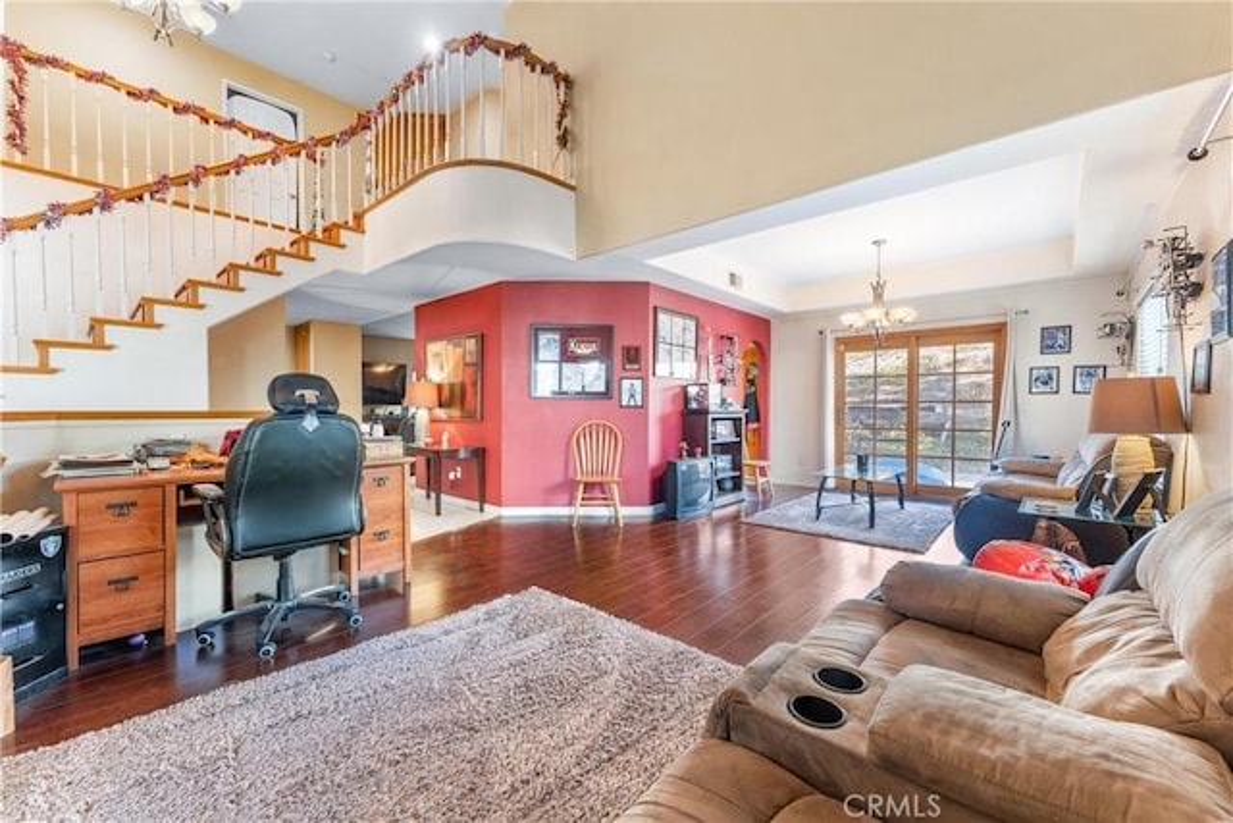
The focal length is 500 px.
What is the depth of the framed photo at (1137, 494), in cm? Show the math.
Edge pixels: (1108, 494), (1155, 494)
True size ≈ 21.8 cm
Size in the image = 1155 - 1108 = 47 px
Distance from the camera = focal length · true size / size in the image = 500 · 21.8 / 47 = 231.9 cm
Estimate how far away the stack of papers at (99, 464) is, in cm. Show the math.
Edge pixels: (49, 467), (138, 464)
True size ≈ 40.2 cm
Size in the image = √((138 - 49)² + (467 - 464)²) = 89 px
Distance from the camera = focal length · true size / size in the image = 500 · 40.2 / 89 = 225.8 cm
